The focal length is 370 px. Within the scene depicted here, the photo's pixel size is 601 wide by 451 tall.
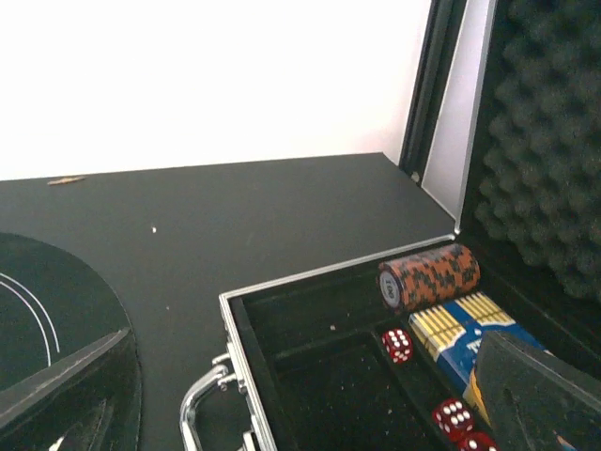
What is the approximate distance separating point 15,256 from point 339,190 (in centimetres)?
33.6

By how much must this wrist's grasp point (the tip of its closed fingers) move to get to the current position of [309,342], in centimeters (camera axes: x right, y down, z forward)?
(0.6, 4.3, 14.7)

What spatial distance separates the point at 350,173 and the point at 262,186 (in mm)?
122

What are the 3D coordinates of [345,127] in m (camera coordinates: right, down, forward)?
(0.067, -0.137, 0.508)

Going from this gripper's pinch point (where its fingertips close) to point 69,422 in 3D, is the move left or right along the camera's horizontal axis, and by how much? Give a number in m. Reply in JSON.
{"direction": "left", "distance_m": 0.047}

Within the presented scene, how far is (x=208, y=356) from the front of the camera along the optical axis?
9.85 inches

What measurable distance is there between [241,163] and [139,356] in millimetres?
307

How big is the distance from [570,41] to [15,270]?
0.427 meters

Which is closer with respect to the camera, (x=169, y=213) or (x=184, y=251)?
(x=184, y=251)

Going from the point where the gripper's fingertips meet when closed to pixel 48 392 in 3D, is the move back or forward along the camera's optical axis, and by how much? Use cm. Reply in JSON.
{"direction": "back", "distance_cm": 3.1}

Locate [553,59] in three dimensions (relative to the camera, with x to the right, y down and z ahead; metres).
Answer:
(0.147, -0.095, 0.207)

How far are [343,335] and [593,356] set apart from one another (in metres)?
0.146

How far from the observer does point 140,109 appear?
43.6 cm

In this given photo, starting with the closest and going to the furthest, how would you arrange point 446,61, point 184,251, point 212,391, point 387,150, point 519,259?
point 212,391 < point 519,259 < point 184,251 < point 446,61 < point 387,150

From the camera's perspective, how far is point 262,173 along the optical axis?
47.9 cm

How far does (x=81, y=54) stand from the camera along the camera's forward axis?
0.394m

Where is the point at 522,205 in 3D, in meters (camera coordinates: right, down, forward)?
(0.158, -0.015, 0.254)

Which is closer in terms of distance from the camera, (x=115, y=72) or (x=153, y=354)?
(x=153, y=354)

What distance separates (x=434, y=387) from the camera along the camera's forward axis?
0.224 meters

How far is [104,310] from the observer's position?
0.278m

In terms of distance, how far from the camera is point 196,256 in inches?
13.26

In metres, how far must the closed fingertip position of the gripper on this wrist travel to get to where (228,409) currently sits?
0.150

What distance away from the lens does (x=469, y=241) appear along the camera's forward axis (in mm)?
300

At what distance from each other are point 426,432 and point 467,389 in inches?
1.38

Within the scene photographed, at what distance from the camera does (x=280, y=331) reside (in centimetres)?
25.2

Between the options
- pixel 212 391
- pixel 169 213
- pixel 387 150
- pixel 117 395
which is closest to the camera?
pixel 117 395

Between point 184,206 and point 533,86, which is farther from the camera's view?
point 184,206
